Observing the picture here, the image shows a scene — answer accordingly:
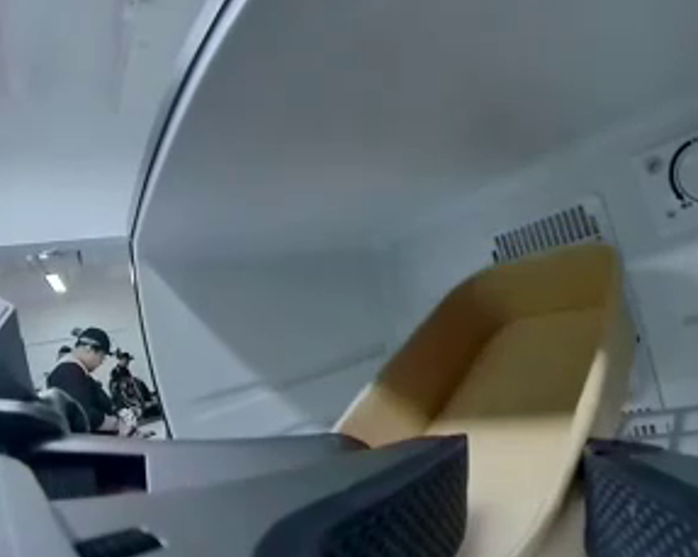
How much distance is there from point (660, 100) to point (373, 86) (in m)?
0.154

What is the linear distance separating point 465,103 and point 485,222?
0.145 metres

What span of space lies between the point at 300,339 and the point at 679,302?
27.8cm

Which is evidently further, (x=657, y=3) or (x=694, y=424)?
(x=694, y=424)

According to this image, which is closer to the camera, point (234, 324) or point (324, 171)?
point (324, 171)

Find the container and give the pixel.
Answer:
[494,373]

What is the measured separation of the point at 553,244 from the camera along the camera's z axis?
0.729ft

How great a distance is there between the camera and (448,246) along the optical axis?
30.1 cm

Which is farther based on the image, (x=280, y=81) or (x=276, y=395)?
(x=276, y=395)

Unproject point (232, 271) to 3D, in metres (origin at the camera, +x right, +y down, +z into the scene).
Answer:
(-0.087, -0.005, 0.295)

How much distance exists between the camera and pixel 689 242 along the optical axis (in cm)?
14.5

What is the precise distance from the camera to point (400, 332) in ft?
1.170

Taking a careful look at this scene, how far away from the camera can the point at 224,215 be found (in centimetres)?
22.4

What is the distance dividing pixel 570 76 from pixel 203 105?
0.139 meters

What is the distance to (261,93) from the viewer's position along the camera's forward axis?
0.124 meters

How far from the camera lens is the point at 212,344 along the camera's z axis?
10.92 inches

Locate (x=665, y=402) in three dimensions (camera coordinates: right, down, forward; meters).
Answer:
(0.186, 0.084, 0.163)

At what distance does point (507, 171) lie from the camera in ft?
0.754
